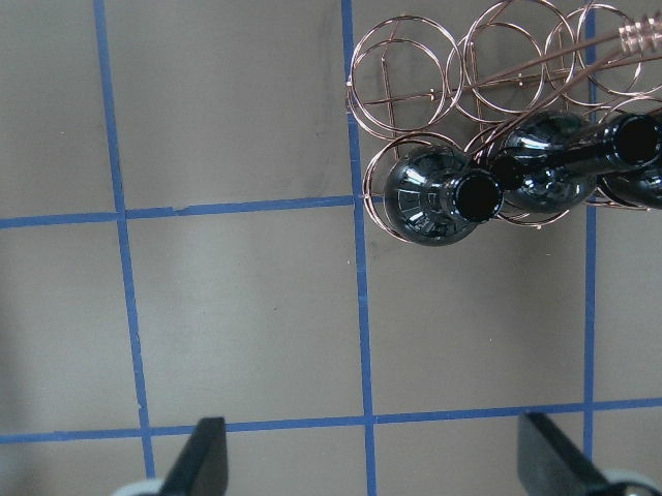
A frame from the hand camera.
* **deeper object, the surface at 330,150 vs the bottle mouths at 476,194:** The surface at 330,150
* **distance from the bottle mouths at 476,194 to the surface at 89,386:** 47.6 cm
* **the surface at 275,149 camera depth:** 48.4 cm
* **camera depth of the surface at 559,468:** 11.8 cm
* **depth reading for the surface at 26,364:** 51.6 cm
* **the surface at 229,256 z distance from camera:** 49.8 cm
* **range to the surface at 593,364:** 51.0 cm
* **depth at the surface at 89,386:** 51.8 cm
